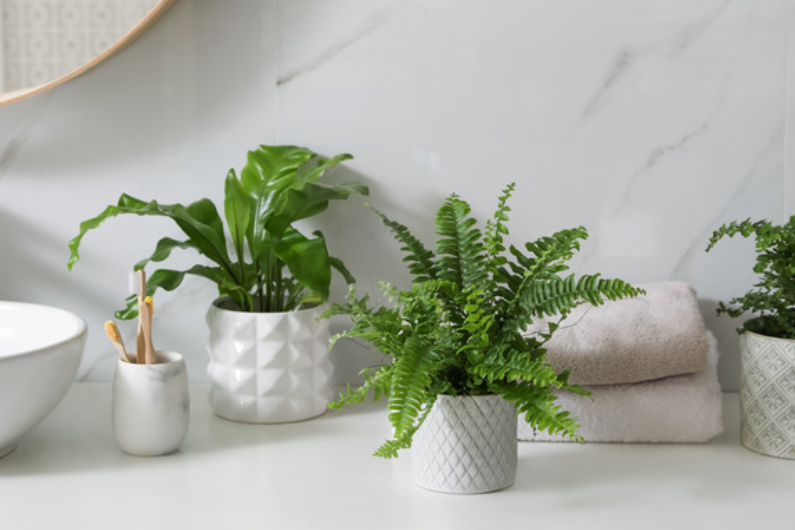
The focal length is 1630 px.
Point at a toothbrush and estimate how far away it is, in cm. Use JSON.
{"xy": [141, 317], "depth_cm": 171.9}
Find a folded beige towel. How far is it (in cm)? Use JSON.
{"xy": [646, 410], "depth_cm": 175.7}
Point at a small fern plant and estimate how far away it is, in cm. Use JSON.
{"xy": [471, 320], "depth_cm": 160.8}
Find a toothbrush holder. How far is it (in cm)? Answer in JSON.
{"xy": [151, 406], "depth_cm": 171.7}
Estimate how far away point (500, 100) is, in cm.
192.8
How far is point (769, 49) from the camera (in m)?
1.888
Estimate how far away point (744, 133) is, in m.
1.903
